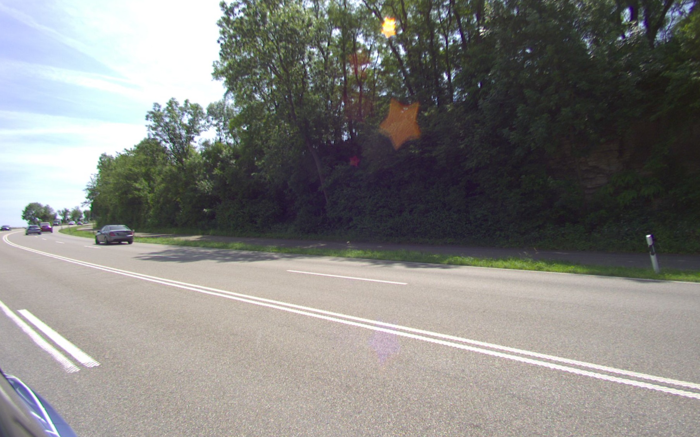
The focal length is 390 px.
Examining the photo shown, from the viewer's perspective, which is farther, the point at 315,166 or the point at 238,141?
the point at 238,141

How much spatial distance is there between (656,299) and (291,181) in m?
24.9

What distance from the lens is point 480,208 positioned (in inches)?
796

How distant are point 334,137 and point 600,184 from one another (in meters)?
17.7

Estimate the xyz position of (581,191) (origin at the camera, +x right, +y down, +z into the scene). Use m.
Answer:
(10.45, -1.18, 17.53)

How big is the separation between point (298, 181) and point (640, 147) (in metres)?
21.3

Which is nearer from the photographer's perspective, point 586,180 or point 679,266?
point 679,266

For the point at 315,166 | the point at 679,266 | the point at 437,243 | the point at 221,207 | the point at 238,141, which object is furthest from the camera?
the point at 238,141

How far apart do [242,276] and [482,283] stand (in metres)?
6.25

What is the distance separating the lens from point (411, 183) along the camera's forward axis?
2340 centimetres

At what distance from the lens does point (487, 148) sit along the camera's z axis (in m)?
19.5

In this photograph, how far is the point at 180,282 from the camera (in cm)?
979

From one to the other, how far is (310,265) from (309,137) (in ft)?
60.4

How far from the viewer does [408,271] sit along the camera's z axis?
35.8ft

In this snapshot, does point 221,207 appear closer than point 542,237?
No

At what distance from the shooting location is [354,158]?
3086 centimetres

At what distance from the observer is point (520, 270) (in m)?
10.6

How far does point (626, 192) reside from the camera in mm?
17478

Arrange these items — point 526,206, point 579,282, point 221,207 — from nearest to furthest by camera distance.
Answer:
point 579,282 → point 526,206 → point 221,207

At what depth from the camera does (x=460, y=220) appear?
20.7 m

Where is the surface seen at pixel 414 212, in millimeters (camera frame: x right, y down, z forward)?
(4490, -393, 26970)

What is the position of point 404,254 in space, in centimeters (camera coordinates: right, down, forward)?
(229, 146, 1629)

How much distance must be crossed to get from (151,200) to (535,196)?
49.5m
